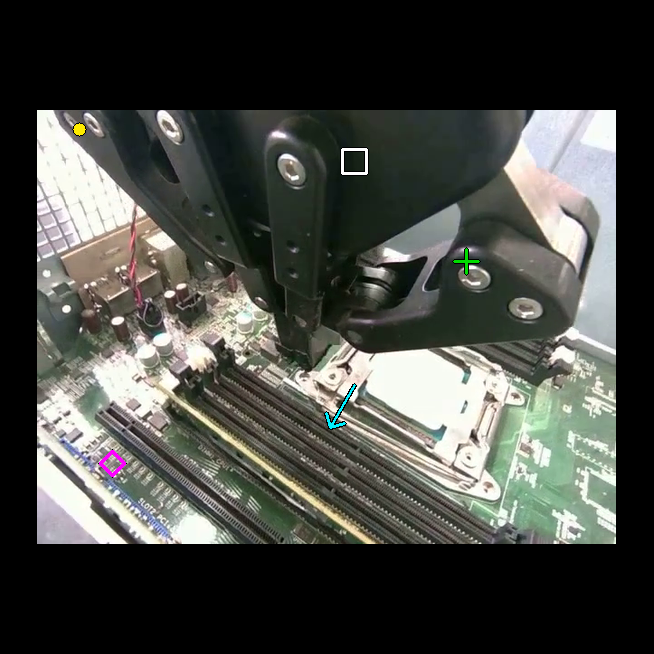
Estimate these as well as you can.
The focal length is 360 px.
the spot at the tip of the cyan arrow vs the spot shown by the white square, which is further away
the spot at the tip of the cyan arrow
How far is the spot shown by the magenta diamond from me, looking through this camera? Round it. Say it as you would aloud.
fourteen centimetres
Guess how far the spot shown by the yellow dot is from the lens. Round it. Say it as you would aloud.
eight centimetres
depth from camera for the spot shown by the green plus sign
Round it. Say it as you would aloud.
seven centimetres
